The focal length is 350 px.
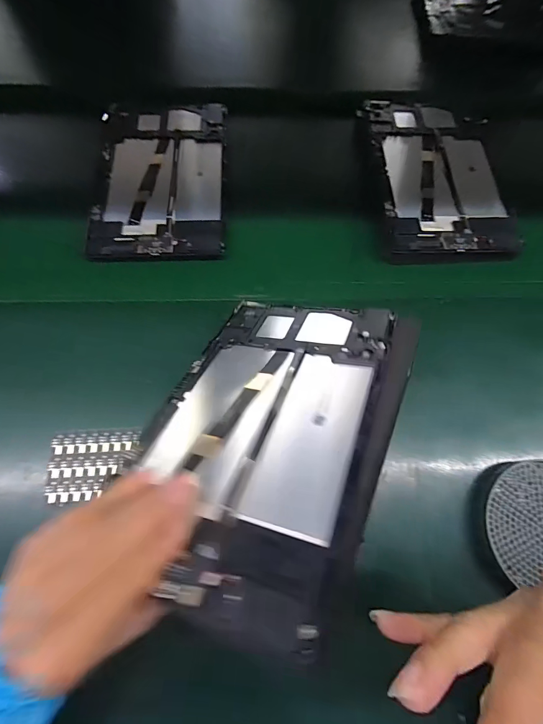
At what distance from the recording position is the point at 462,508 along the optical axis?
12.33 inches

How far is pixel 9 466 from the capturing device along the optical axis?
44.1cm

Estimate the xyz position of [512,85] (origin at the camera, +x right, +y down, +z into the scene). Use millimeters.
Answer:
(384, -440, 562)

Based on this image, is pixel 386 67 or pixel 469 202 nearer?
pixel 469 202

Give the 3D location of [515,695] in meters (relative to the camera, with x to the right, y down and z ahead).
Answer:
(0.087, 0.118, 0.125)

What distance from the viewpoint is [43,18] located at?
68.6 centimetres

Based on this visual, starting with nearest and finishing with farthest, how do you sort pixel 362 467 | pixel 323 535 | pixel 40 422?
pixel 323 535, pixel 362 467, pixel 40 422

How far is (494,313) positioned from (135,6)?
2.803 ft

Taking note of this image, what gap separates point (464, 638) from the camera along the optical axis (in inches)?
5.72

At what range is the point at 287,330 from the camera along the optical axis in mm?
310

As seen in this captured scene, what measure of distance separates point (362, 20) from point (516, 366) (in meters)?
1.007

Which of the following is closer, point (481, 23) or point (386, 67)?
point (481, 23)

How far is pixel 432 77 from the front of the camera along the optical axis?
1.881ft

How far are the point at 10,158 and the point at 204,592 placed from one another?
915mm

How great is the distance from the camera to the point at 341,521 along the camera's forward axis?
188 millimetres

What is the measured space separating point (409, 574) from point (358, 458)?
0.157 metres

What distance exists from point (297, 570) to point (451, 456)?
22.0 cm

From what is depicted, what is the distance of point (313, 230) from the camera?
0.418 meters

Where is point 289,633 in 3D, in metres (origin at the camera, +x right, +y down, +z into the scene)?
(0.008, 0.119, 0.155)

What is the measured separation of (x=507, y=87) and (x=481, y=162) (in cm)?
25.9

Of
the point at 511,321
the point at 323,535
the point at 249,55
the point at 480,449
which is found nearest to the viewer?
the point at 323,535

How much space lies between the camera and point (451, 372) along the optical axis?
35.4cm

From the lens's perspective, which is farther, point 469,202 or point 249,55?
point 249,55
